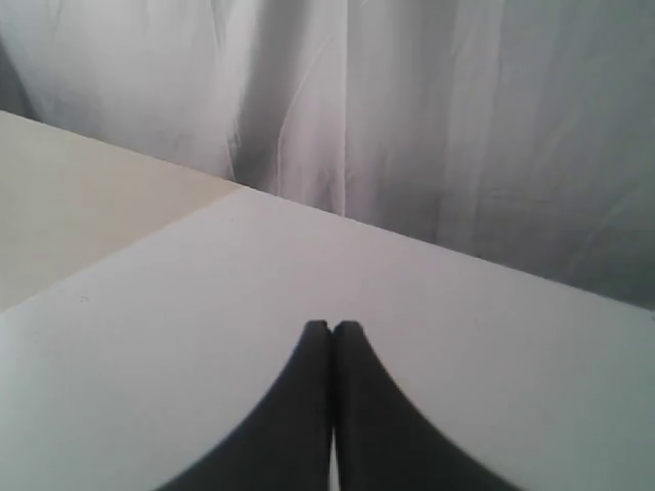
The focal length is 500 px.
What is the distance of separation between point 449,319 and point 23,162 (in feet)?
2.881

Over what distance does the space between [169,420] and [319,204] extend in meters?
0.589

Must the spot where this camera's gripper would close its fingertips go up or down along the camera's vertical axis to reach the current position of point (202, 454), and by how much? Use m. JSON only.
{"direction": "down", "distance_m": 0.168}

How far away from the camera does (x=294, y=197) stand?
1.028 meters

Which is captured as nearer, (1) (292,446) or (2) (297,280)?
(1) (292,446)

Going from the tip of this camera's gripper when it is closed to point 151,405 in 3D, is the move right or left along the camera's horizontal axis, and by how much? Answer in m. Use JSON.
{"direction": "left", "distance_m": 0.166}

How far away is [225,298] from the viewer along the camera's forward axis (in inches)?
25.04

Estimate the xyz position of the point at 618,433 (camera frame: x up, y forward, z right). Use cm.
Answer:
(-19.6, 47.3, 27.2)

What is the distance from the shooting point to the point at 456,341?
0.578m

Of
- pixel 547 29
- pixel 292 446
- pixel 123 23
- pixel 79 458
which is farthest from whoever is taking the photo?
pixel 123 23

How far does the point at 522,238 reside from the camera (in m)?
0.794

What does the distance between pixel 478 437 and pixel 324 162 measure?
58.7 centimetres

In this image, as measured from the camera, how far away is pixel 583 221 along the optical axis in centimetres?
72.9

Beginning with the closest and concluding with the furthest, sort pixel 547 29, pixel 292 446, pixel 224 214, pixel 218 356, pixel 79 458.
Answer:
1. pixel 292 446
2. pixel 79 458
3. pixel 218 356
4. pixel 547 29
5. pixel 224 214

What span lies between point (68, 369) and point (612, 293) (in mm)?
728

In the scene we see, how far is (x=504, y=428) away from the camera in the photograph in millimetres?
472

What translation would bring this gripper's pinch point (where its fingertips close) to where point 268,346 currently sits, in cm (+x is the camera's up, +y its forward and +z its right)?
(-10.5, 43.9, -6.5)

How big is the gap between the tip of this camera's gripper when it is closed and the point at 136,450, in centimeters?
39.3

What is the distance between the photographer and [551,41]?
65.1 centimetres

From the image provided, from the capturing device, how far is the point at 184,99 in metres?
1.082

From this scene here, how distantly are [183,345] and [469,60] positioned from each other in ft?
1.759

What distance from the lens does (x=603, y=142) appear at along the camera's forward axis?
0.670 metres

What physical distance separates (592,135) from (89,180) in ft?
2.749

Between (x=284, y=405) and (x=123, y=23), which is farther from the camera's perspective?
(x=123, y=23)

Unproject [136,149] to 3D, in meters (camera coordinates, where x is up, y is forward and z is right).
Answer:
(0.182, 1.260, -0.471)

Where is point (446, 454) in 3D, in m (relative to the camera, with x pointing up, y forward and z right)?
(-0.030, 0.067, 0.016)
